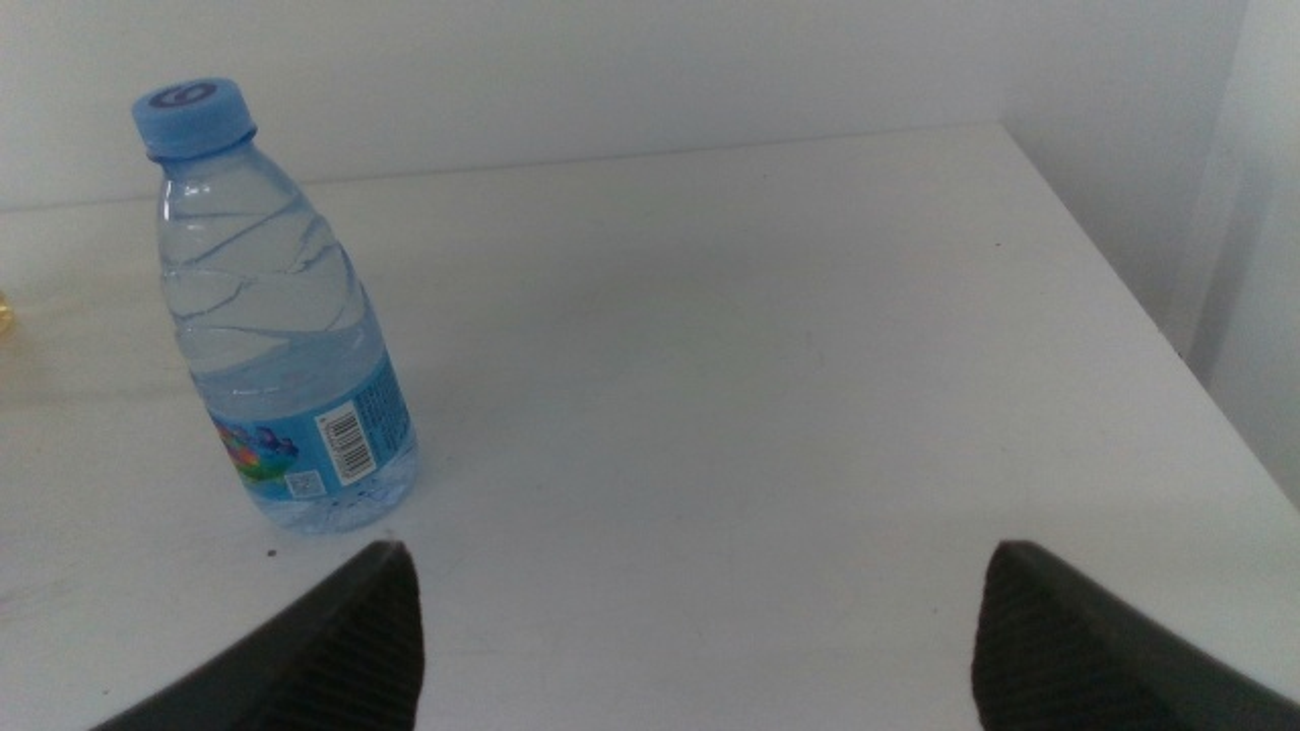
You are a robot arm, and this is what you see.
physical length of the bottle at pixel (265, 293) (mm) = 165
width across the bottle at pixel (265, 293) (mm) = 61
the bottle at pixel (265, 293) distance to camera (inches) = 11.7
